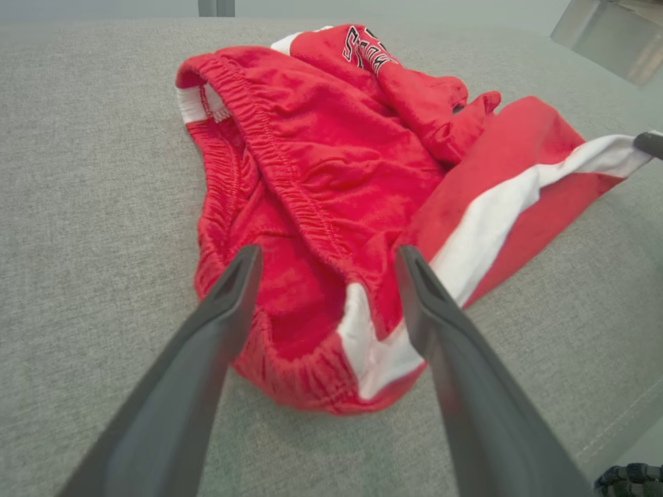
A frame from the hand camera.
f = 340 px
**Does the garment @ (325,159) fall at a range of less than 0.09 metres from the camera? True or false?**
False.

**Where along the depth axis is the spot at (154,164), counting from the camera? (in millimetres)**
179

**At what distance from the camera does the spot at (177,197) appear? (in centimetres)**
16.9

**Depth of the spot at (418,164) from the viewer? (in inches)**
7.6

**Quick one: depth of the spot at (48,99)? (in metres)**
0.196

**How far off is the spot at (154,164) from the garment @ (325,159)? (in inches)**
3.7

